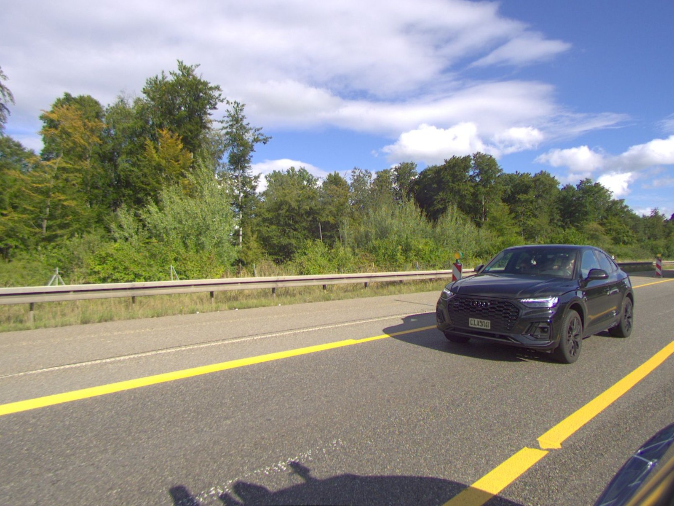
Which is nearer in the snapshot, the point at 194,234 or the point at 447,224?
the point at 194,234

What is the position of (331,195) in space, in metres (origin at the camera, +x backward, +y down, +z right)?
(-74.00, -9.82, -1.05)

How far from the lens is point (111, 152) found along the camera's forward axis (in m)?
63.9

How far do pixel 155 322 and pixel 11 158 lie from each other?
64.2 meters

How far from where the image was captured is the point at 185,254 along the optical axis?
21.8m

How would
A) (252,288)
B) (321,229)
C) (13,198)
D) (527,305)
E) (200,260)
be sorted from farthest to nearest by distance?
(321,229)
(13,198)
(200,260)
(252,288)
(527,305)

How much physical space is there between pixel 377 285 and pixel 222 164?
68.1m

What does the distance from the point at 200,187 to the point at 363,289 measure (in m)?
19.4

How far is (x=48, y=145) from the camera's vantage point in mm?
58005

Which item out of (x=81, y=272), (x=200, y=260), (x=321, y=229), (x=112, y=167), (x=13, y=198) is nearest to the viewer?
(x=81, y=272)

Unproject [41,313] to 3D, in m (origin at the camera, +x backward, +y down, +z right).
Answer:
(-9.09, 1.31, -6.71)

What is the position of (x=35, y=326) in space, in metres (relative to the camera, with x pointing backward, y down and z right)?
(-7.73, 1.36, -5.82)

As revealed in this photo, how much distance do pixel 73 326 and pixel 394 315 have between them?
665 cm

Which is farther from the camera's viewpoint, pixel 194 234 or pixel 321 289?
pixel 194 234

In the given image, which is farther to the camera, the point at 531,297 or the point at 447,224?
the point at 447,224

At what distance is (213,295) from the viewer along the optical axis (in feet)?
35.5

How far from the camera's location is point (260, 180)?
63.4 m

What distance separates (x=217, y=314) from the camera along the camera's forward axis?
9.34 m

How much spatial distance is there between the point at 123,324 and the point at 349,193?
2506 inches

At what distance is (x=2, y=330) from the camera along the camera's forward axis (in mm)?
7217

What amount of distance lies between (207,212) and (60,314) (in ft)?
60.9

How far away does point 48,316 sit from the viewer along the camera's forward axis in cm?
801

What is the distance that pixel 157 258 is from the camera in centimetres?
1923
